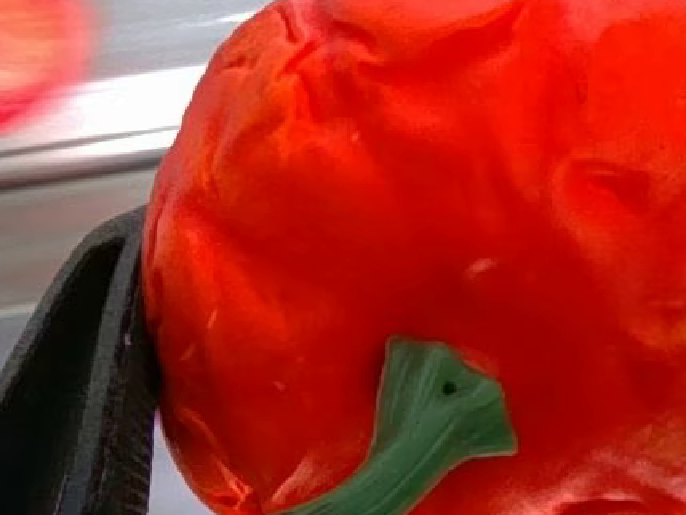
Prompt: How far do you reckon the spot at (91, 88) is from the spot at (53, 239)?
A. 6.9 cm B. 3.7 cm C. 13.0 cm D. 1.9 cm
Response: A

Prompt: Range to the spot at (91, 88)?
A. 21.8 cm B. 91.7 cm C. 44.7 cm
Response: C

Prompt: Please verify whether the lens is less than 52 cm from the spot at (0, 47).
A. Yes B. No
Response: A

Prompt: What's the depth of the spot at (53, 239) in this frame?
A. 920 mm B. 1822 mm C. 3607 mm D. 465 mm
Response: D

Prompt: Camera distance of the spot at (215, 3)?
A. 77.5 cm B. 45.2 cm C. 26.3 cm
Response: B

